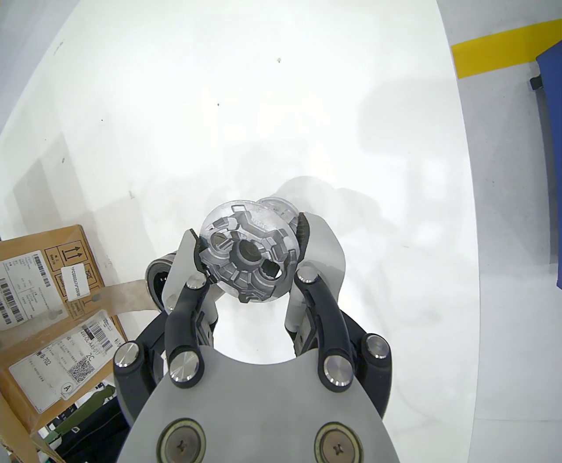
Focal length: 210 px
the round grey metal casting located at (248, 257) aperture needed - 0.050 metres.
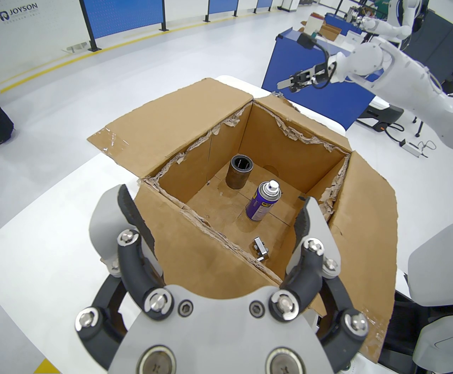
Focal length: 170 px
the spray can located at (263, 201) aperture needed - 0.040 metres.
